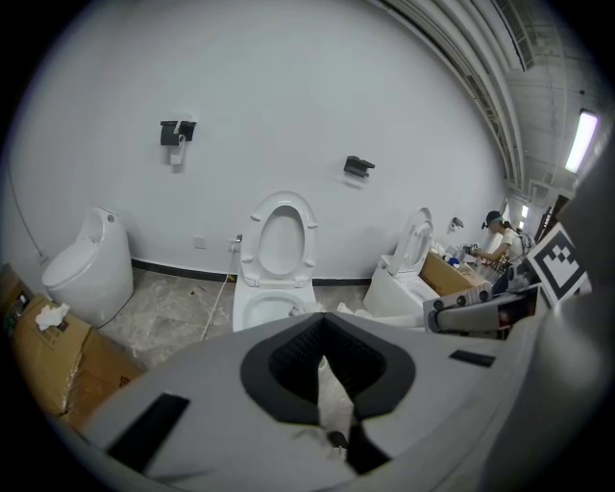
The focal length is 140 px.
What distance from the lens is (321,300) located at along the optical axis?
118.9 cm

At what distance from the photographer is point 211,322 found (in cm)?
72.0

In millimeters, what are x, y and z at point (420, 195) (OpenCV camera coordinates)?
(962, -439, 1157)

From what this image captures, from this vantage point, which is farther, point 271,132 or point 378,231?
point 378,231

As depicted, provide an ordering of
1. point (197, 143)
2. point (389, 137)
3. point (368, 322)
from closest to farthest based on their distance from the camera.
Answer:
point (368, 322)
point (197, 143)
point (389, 137)

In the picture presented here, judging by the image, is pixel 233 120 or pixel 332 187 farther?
pixel 332 187

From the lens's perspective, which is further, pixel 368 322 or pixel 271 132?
pixel 271 132

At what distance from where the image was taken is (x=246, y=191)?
0.80m

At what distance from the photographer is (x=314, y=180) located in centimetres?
87.7

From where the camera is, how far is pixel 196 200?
722 millimetres

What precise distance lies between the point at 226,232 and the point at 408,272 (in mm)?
1397

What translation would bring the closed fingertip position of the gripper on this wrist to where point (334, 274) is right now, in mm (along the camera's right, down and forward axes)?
(153, 249, 1220)

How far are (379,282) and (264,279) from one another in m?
0.87

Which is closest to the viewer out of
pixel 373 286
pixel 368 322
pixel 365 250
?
pixel 368 322

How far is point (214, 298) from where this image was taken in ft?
2.87

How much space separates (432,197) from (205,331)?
216.8 centimetres

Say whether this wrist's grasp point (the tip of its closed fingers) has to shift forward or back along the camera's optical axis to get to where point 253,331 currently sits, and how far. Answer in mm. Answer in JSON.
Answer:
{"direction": "back", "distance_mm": 34}

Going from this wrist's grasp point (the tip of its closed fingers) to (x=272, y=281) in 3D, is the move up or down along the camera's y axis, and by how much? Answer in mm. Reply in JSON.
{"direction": "down", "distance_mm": 133}

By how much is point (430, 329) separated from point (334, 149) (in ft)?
3.17

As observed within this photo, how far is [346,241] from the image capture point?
118.1cm

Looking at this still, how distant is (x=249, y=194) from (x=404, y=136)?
1.19 metres

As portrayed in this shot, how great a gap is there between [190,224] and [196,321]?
62.9cm

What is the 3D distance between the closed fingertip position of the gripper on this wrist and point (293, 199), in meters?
0.57

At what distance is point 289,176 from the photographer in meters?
0.83

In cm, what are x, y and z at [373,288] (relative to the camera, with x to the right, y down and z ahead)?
(46.4, 39.1, 113.5)

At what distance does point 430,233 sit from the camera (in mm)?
979

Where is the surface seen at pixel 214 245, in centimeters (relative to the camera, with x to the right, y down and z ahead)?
(-72.4, 2.3, 88.9)
